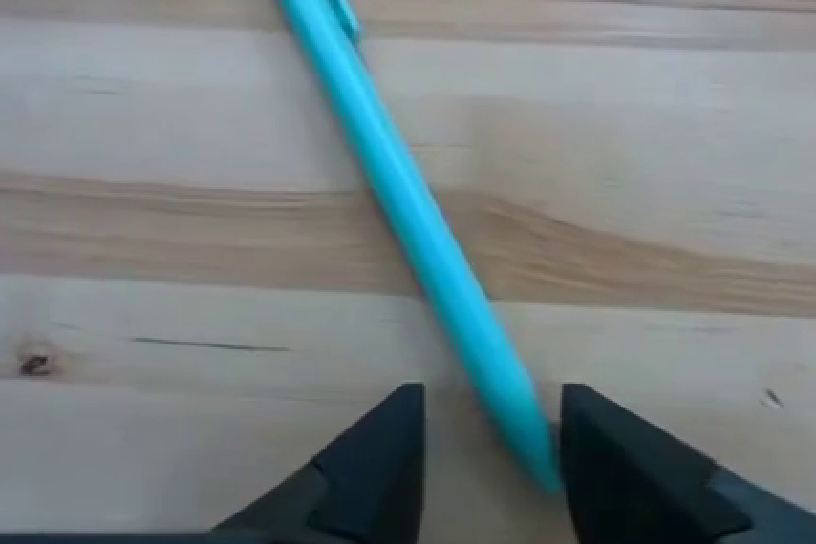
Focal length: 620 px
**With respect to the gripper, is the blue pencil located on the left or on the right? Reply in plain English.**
For the blue pencil, it's left.

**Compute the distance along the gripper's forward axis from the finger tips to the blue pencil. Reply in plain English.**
Something like 1.1 cm.

